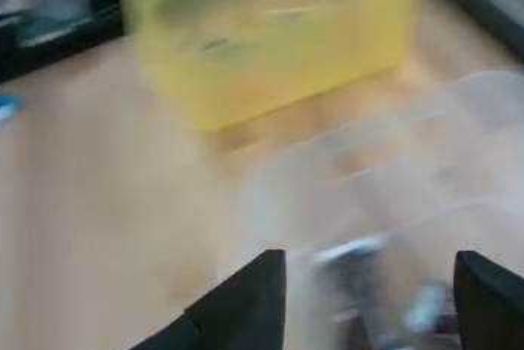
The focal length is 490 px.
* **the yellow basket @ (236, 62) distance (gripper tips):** 23.8 cm
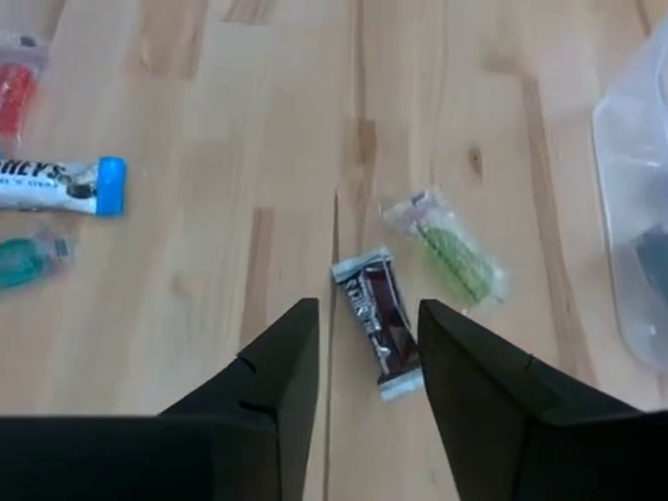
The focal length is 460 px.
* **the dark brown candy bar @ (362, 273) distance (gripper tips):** 12.1 cm
